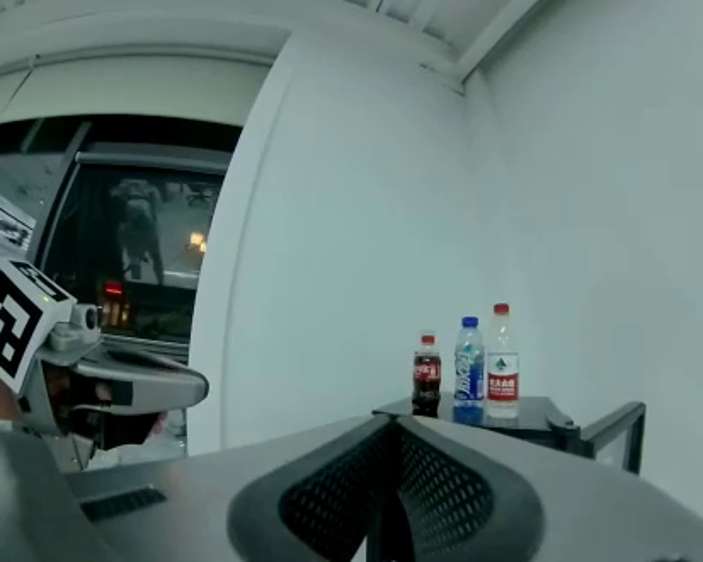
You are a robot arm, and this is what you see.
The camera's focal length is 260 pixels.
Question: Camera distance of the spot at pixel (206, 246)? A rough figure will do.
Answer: 28 inches.

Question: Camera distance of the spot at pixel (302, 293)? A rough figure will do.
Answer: 31 inches.

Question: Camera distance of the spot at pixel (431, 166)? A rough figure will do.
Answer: 41 inches.

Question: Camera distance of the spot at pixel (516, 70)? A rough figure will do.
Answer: 36 inches.

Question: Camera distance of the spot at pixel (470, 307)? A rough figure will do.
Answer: 37 inches.

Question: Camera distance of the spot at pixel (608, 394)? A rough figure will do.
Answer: 18 inches.

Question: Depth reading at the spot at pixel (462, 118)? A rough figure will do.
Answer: 47 inches.

